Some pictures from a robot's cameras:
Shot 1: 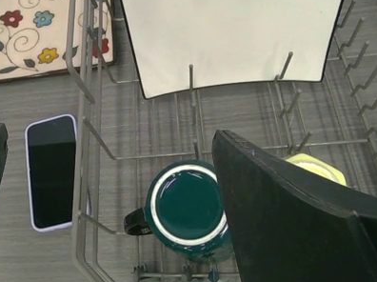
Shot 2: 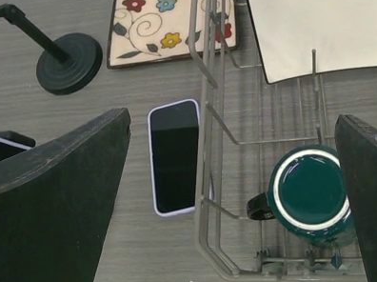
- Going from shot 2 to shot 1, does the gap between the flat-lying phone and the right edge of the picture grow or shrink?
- Grow
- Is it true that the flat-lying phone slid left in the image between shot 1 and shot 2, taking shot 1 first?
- No
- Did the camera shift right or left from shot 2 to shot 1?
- Right
